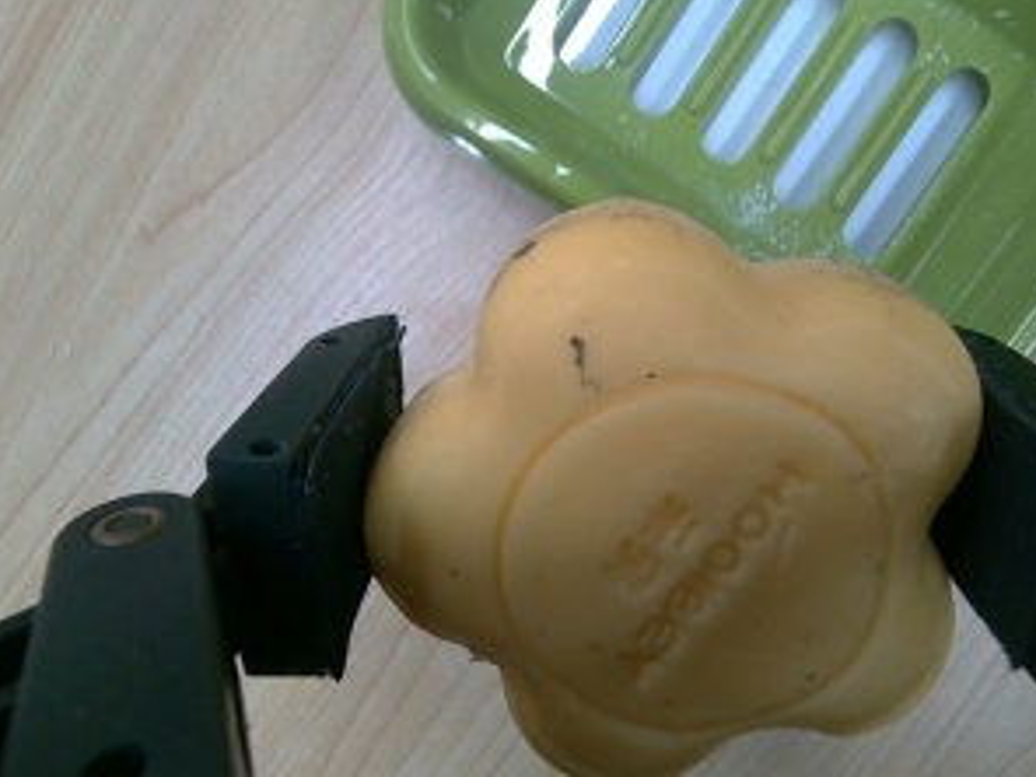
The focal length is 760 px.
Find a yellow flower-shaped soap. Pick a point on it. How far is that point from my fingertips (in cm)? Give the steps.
Where the fingertips would meet: at (635, 370), depth ≈ 11.2 cm
Yellow flower-shaped soap: at (663, 484), depth ≈ 6.0 cm
Forward = object depth − fingertip depth = 6.0 − 11.2 = -5.2 cm
Right of the fingertips ≈ -0.2 cm
Down from the fingertips ≈ 0.8 cm
Distance = √(forward² + right² + down²) = √((-5.2)² + (-0.2)² + 0.8²) = 5.3 cm
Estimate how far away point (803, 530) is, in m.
0.06
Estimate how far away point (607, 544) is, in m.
0.06
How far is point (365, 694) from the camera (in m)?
0.18
